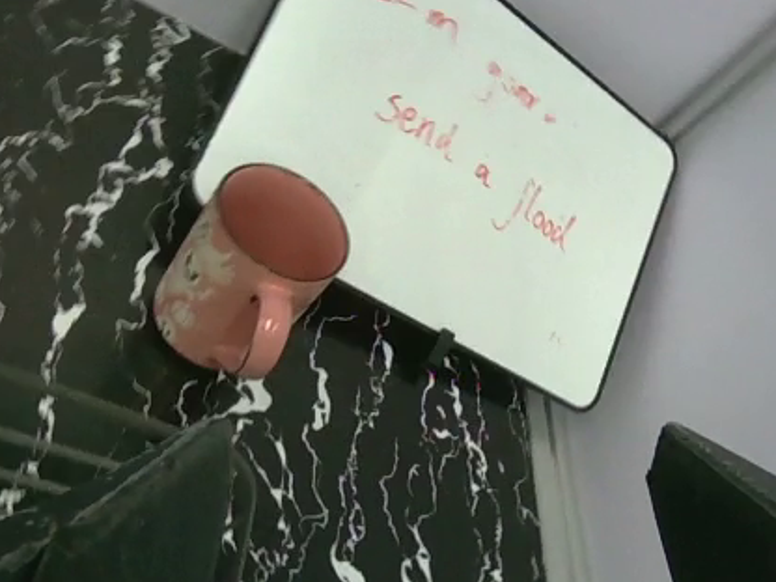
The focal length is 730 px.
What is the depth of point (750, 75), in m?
0.697
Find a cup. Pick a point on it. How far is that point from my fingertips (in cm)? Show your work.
Where the fingertips would meet: at (435, 441), depth ≈ 14.9 cm
Cup: at (260, 217), depth ≈ 45.6 cm
Ahead = object depth − fingertip depth = 45.6 − 14.9 = 30.7 cm
Right of the fingertips ≈ -11.3 cm
Down from the fingertips ≈ -10.0 cm
Distance = √(ahead² + right² + down²) = √(30.7² + (-11.3)² + (-10.0)²) = 34.2 cm
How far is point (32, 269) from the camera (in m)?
0.452
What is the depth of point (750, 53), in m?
0.689
